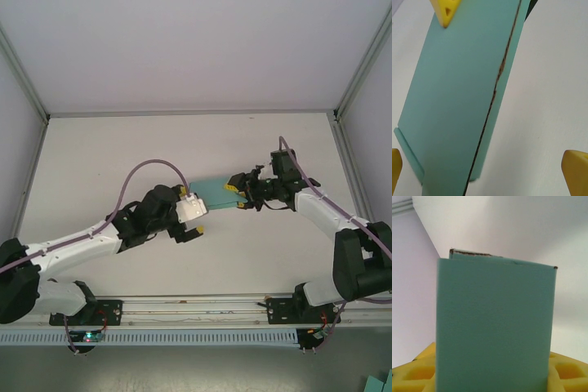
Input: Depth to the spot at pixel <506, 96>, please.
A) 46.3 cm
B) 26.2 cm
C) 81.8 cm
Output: B) 26.2 cm
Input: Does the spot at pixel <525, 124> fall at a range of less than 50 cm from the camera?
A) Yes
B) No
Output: A) Yes
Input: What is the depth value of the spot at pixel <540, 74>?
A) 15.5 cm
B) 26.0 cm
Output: B) 26.0 cm
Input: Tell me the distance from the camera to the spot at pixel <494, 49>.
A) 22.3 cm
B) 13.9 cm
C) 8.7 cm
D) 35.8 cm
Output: C) 8.7 cm
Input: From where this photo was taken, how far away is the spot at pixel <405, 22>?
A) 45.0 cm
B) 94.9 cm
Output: A) 45.0 cm
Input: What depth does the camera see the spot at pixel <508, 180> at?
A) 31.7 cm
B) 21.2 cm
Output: B) 21.2 cm
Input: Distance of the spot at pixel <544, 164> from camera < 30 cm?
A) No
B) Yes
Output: B) Yes
